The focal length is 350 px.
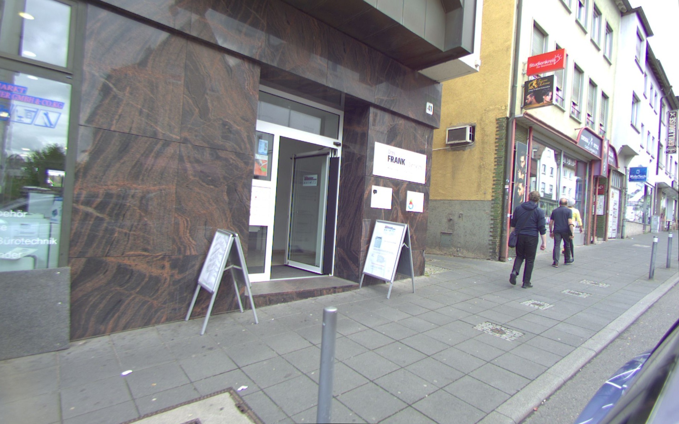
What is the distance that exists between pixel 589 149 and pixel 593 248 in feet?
10.9

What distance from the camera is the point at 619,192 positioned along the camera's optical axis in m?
16.7

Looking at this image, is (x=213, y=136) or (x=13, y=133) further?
(x=13, y=133)

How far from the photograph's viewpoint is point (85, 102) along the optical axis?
3.31 metres

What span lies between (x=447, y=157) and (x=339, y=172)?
16.9 ft

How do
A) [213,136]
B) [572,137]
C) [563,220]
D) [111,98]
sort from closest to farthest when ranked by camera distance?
[111,98] → [213,136] → [563,220] → [572,137]

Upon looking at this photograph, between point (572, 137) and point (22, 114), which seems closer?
point (22, 114)

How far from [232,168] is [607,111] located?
655 inches

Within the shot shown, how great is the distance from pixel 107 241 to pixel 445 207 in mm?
8533

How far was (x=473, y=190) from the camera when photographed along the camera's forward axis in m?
9.44

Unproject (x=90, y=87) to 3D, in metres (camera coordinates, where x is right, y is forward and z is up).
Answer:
(-2.31, 3.31, 1.09)

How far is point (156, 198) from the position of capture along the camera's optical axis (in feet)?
12.2

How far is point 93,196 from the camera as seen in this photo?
3391mm

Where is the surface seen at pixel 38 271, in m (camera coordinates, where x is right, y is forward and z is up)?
(-2.59, 3.07, -0.54)

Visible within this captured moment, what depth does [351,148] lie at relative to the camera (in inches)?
241

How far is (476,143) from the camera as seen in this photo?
9448mm

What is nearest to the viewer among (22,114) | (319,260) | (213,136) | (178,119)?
(22,114)

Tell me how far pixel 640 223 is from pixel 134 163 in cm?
2443

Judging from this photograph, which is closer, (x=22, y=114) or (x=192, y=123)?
(x=22, y=114)

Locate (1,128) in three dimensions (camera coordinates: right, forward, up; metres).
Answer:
(-4.13, 4.34, 0.94)

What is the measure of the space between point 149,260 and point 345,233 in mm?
3173

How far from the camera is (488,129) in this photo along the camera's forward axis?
9185mm

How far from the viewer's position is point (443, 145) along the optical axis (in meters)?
10.2
